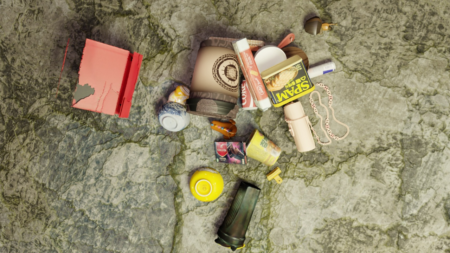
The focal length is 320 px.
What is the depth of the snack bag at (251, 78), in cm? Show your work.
Opposite edges: (238, 39), (265, 110)
True size ~ 23.2 cm
Size in the image = sqrt((265 - 238)**2 + (110 - 39)**2) = 76 px
Distance = focal length * true size / size in the image = 320 * 23.2 / 76 = 97.7 cm
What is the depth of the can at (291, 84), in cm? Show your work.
Opposite edges: (266, 89), (307, 69)
True size ~ 13.8 cm
Size in the image = sqrt((307 - 266)**2 + (89 - 69)**2) = 46 px
Distance = focal length * true size / size in the image = 320 * 13.8 / 46 = 96.0 cm
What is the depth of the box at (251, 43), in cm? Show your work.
Opposite edges: (208, 39), (264, 43)
True size ~ 18.4 cm
Size in the image = sqrt((264 - 208)**2 + (43 - 39)**2) = 56 px
Distance = focal length * true size / size in the image = 320 * 18.4 / 56 = 105.1 cm
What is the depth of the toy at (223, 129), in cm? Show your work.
Opposite edges: (210, 127), (236, 127)
True size ~ 8.5 cm
Size in the image = 236 - 210 = 26 px
Distance = focal length * true size / size in the image = 320 * 8.5 / 26 = 104.6 cm
